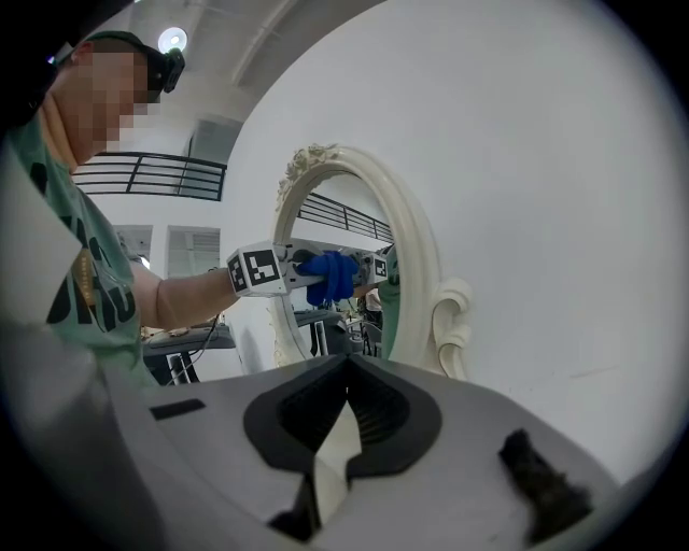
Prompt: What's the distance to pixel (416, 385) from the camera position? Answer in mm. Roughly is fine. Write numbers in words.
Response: Sixty-four millimetres.

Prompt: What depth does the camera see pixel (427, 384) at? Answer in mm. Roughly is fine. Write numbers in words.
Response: Sixty-four millimetres.

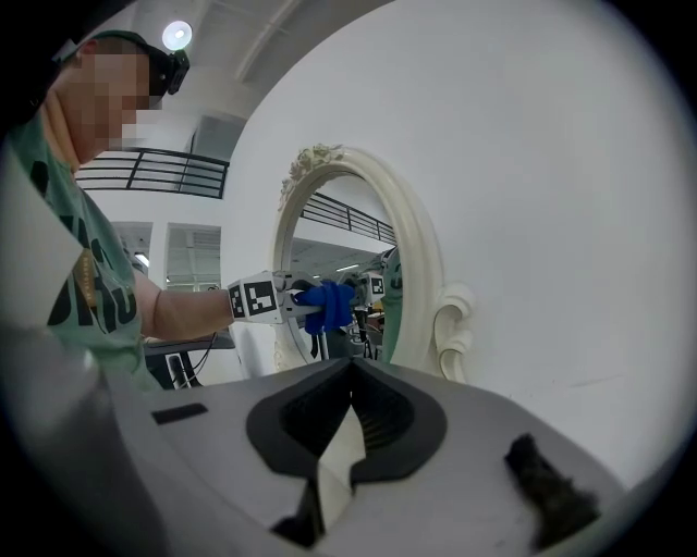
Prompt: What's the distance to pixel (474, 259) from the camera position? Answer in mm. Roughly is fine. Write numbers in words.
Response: One hundred ninety-seven millimetres.

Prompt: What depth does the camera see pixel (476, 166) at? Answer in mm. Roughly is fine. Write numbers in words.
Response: One hundred seventy-nine millimetres.

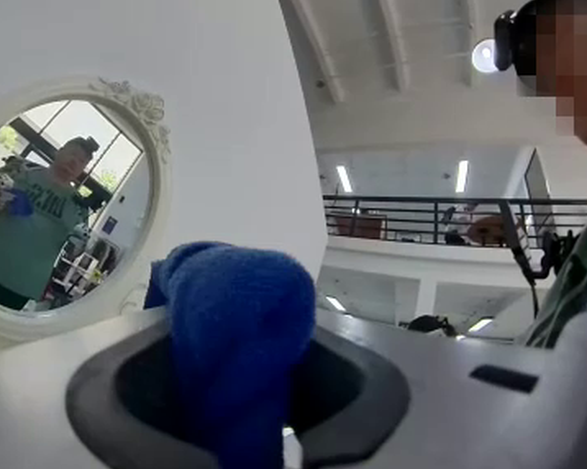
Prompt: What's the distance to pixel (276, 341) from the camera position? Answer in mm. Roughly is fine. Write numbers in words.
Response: Eighty-two millimetres.

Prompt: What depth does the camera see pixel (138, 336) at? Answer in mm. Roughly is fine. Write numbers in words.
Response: Seventy-five millimetres.

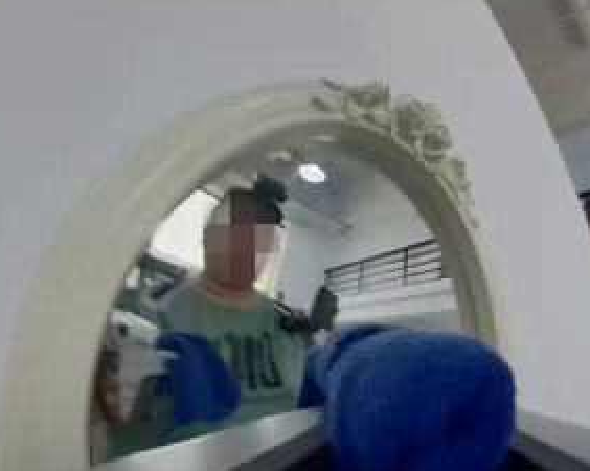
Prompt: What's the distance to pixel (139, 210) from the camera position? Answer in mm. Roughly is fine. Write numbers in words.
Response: Two hundred eleven millimetres.

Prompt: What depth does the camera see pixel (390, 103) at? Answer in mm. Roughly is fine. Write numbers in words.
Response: Three hundred forty-seven millimetres.

